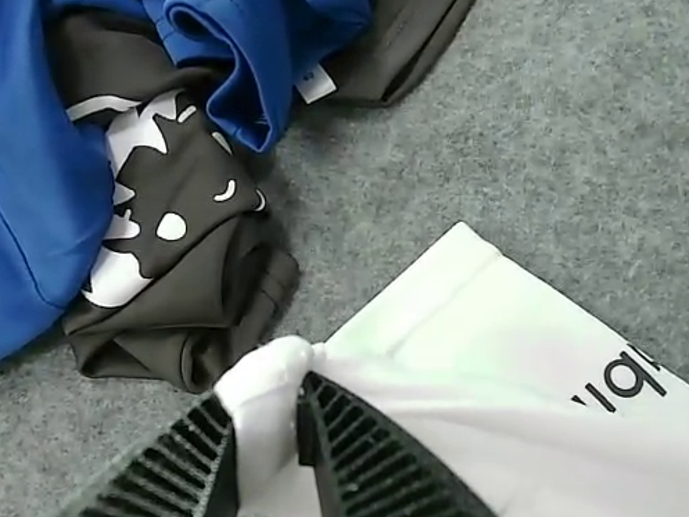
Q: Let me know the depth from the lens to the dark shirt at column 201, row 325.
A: 22.8 centimeters
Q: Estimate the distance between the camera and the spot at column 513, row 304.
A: 21.9 centimeters
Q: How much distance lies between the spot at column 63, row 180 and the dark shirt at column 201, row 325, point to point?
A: 6.9 centimeters
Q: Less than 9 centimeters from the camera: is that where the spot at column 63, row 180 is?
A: Nope
